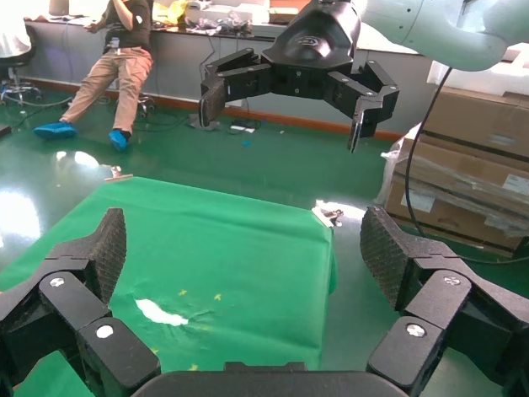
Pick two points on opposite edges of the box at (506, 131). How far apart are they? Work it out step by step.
Physical size ≈ 26.2 cm
Endpoints: (500, 155), (517, 96)
Size in pixels = sqrt((517 - 500)^2 + (155 - 96)^2) = 61 px
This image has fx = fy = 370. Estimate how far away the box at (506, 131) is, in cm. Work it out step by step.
Distance from the camera = focal length * physical size / size in pixels = 370 * 26.2 / 61 = 158.9 cm
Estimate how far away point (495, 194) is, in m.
1.679
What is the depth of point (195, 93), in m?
3.443
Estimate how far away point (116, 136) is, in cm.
271.5
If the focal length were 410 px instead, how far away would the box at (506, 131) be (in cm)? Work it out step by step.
Distance from the camera = focal length * physical size / size in pixels = 410 * 26.2 / 61 = 176.1 cm
